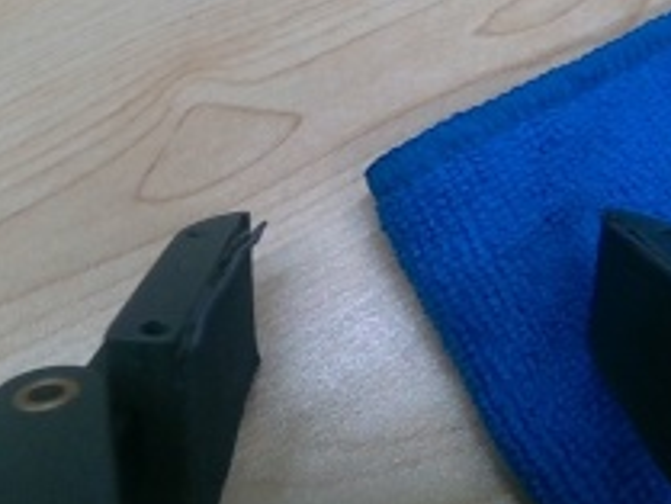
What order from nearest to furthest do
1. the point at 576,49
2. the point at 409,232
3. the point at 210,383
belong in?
the point at 210,383 → the point at 409,232 → the point at 576,49

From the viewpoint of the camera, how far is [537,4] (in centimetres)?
13.0

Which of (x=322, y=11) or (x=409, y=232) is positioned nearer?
(x=409, y=232)

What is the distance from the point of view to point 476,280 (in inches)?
3.75

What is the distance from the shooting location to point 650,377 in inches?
3.12

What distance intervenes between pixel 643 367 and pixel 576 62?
0.173ft

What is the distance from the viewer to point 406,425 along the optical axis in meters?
0.107

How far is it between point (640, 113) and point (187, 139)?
75mm

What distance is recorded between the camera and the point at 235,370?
0.085 m

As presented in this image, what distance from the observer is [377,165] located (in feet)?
0.362

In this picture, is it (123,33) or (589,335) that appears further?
(123,33)

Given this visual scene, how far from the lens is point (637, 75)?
0.108 metres

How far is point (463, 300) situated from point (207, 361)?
1.50 inches

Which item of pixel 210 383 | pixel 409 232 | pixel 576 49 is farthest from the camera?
pixel 576 49

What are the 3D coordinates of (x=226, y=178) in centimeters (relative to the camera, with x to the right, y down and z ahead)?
(-1.9, -1.3, 12.0)

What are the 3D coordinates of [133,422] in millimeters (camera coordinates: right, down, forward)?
(-20, 16, 69)

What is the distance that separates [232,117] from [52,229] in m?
0.036

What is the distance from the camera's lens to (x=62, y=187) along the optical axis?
11.9cm

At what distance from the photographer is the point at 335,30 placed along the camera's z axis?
12.9 cm

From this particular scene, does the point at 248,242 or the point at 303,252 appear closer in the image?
the point at 248,242

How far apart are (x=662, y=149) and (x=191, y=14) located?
0.086 metres

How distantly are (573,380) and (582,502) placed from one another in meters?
0.015

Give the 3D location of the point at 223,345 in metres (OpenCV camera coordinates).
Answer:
(-0.013, 0.010, 0.079)
